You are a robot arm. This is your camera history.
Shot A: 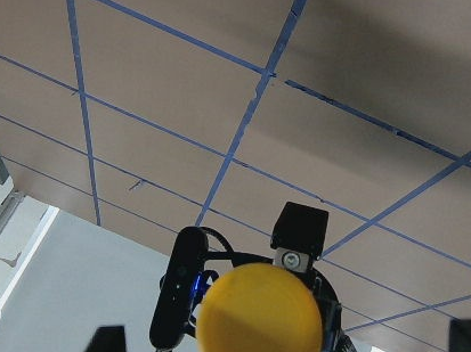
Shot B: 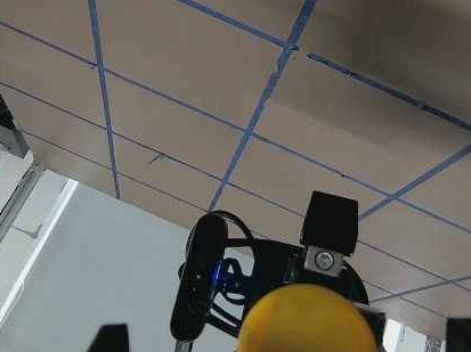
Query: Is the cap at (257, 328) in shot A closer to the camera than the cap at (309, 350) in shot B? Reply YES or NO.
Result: NO.
